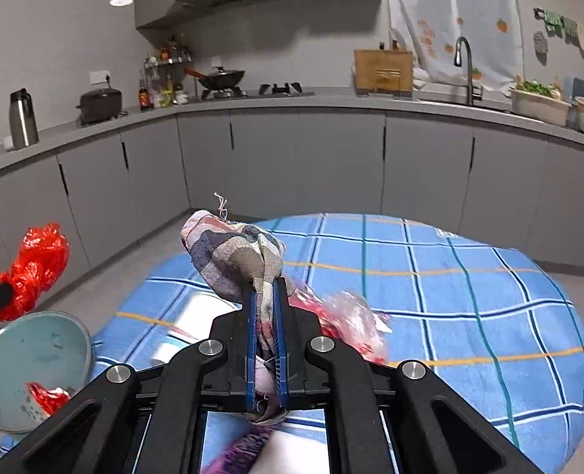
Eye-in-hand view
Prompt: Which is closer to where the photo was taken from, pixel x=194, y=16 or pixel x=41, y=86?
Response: Pixel x=41, y=86.

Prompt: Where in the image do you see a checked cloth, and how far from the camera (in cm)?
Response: x=234, y=260, 12.8 cm

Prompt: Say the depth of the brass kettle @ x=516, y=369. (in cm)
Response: Can't see any brass kettle.

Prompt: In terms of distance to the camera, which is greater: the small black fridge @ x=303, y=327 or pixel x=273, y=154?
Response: Not in this picture.

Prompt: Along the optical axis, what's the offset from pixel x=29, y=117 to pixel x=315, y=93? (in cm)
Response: 89.9 cm.

